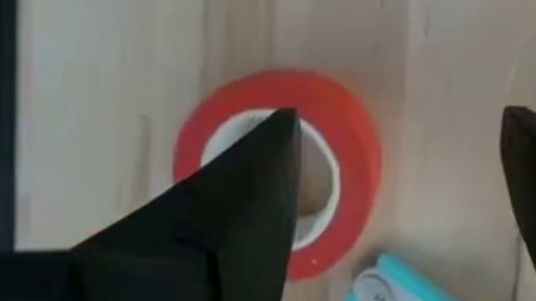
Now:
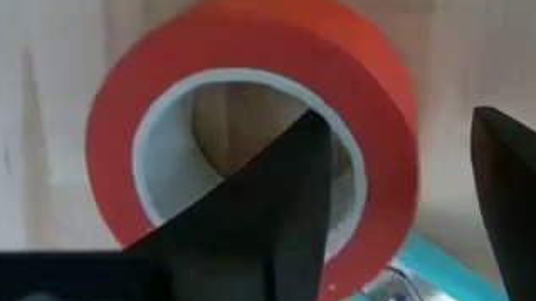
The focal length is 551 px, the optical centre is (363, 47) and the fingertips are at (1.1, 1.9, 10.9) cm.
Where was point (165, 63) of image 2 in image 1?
[230, 103]
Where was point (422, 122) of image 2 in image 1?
[389, 169]
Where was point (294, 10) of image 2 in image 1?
[317, 82]
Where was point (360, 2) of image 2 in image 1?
[355, 89]
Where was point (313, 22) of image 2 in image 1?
[327, 90]
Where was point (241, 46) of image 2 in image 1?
[277, 95]
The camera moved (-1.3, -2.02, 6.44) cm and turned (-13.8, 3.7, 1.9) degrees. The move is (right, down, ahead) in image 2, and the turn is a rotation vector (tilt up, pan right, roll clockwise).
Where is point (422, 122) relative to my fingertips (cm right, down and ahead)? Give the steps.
Match in image 1: (389, 169)
Lens distortion: small
With the camera's turn undone = (389, 169) rotated by (13.8, -3.7, -1.9) degrees = (355, 34)
Shift in y = 34 - 122 = -88 px
Pixels from centre = 34 - 47 = -13 px
Depth = (focal length * move down - pixels from centre * move ahead) / shift = (551 * (-2.02) - (-13) * 6.44) / (-88) = (-1113.02 - (-83.72)) / (-88) = -1029.3 / (-88) = 11.7 cm
Right of the camera = (x - centre x) * depth / focal length = (422 - 363) * 11.7 / 551 = 1.3 cm
Down from the camera = (y - centre y) * depth / focal length = (122 - 47) * 11.7 / 551 = 1.6 cm
Offset = (right, down, depth) - fingertips = (1.3, 1.6, 11.7) - (1.1, 1.9, 10.9) = (0.2, -0.3, 0.8) cm
Would the fingertips close on that exact spot? maybe
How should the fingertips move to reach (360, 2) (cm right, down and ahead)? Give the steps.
Match in image 1: (355, 89)
Lens distortion: small
With the camera's turn undone = (355, 89) rotated by (13.8, -3.7, -1.9) degrees = (318, -44)
Shift in y = -44 - 2 = -46 px
Pixels from centre = -44 - 47 = -91 px
Depth = (focal length * move down - pixels from centre * move ahead) / shift = (551 * (-2.02) - (-91) * 6.44) / (-46) = (-1113.02 - (-586.04)) / (-46) = -526.98 / (-46) = 11.5 cm
Right of the camera = (x - centre x) * depth / focal length = (360 - 363) * 11.5 / 551 = -0.1 cm
Down from the camera = (y - centre y) * depth / focal length = (2 - 47) * 11.5 / 551 = -0.9 cm
Offset = (right, down, depth) - fingertips = (-0.1, -0.9, 11.5) - (1.1, 1.9, 10.9) = (-1.2, -2.8, 0.6) cm
Would the fingertips close on that exact spot? no
